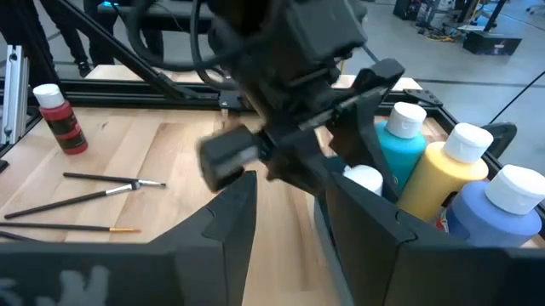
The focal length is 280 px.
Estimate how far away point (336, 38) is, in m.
0.154
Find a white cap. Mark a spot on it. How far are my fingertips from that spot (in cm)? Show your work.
Where the fingertips would meet: at (297, 201), depth ≈ 10.9 cm
White cap: at (515, 188), depth ≈ 17.4 cm
Ahead = object depth - fingertip depth = 17.4 - 10.9 = 6.5 cm
Right of the fingertips ≈ 14.6 cm
Down from the fingertips ≈ 0.3 cm
Straight-line distance = sqrt(ahead^2 + right^2 + down^2) = sqrt(6.5^2 + 14.6^2 + 0.3^2) = 16.0 cm
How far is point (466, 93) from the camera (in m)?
2.626
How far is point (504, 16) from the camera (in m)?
4.271
